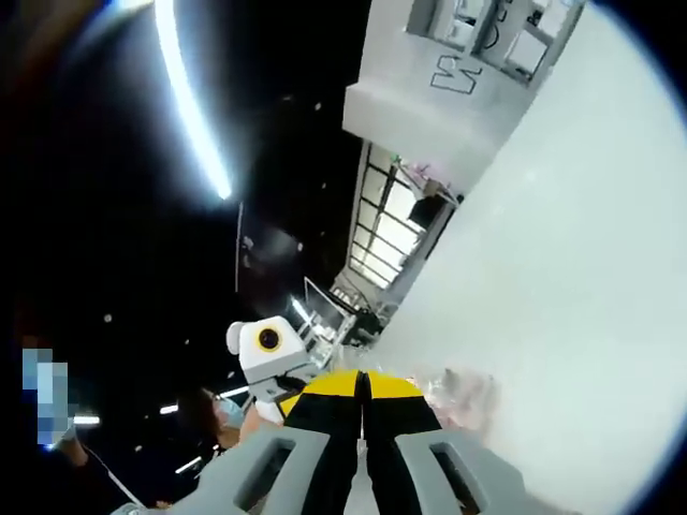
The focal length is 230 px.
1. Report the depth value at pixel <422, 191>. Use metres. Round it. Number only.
2.6
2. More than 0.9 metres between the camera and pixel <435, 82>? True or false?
True.
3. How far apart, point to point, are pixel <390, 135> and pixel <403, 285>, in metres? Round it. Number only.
2.1
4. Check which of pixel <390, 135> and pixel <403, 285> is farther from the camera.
pixel <403, 285>
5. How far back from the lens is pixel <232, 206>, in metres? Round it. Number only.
2.3
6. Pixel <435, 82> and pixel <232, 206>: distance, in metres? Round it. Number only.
2.7
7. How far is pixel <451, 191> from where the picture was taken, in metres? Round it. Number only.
2.5
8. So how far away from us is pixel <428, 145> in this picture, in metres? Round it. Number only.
2.3
